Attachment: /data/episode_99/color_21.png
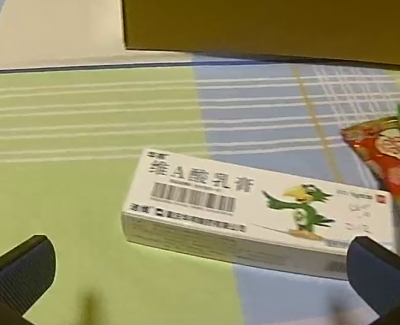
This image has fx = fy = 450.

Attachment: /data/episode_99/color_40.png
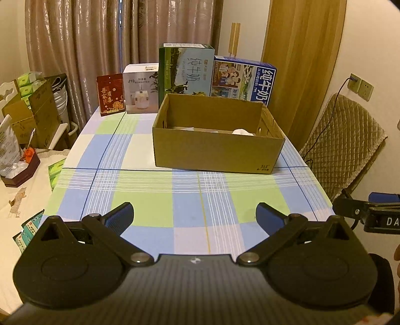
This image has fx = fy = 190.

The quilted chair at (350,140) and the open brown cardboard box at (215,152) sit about 30.3 inches from each other.
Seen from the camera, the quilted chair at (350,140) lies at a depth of 27.6 inches.
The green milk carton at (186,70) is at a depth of 25.0 inches.
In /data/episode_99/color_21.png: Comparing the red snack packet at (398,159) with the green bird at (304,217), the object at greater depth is the red snack packet.
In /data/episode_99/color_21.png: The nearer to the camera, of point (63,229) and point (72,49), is point (63,229).
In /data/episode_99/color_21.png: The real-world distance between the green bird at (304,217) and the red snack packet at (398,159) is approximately 3.1 inches.
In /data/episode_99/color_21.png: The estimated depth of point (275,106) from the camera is 10.9 inches.
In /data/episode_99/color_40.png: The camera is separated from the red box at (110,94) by 25.6 inches.
